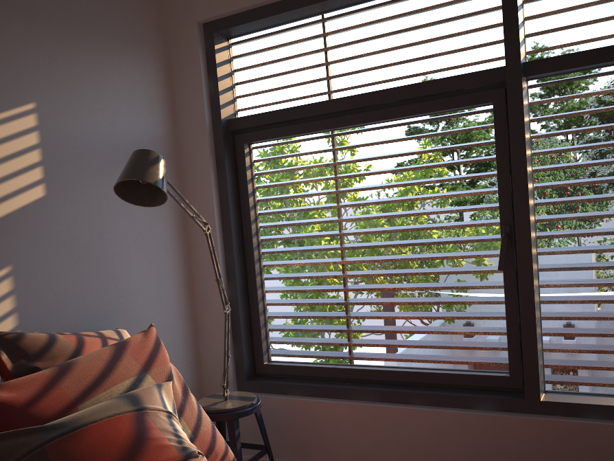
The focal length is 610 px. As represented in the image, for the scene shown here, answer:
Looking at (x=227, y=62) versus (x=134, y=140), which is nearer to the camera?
(x=134, y=140)

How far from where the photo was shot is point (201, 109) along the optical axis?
3.17 m

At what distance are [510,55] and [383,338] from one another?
4.52ft

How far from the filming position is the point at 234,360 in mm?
3225

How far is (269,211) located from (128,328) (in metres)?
0.94

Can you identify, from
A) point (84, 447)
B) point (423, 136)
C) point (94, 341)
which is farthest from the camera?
point (423, 136)

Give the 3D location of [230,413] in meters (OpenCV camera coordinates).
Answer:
(-0.33, 0.80, 2.62)

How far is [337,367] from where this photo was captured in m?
3.02

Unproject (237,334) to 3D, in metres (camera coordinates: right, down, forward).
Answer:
(-0.37, 0.55, 3.21)

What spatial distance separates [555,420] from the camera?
2.43m

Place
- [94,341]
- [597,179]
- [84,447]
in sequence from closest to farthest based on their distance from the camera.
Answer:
[84,447] → [94,341] → [597,179]

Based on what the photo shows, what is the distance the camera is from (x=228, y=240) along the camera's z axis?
3.20 m

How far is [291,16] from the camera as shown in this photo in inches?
119

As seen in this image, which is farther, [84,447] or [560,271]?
[560,271]

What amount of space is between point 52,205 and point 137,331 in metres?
0.73

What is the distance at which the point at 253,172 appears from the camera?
3.25 meters

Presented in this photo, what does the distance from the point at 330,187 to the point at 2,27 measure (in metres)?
1.56

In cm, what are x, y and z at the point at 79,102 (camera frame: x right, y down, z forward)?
(-100, -56, 268)

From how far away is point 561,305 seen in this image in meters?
2.56

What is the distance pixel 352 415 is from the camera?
2856 millimetres

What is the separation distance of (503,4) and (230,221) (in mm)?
1617

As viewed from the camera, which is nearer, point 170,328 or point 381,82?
point 381,82

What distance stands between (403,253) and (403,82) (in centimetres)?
79
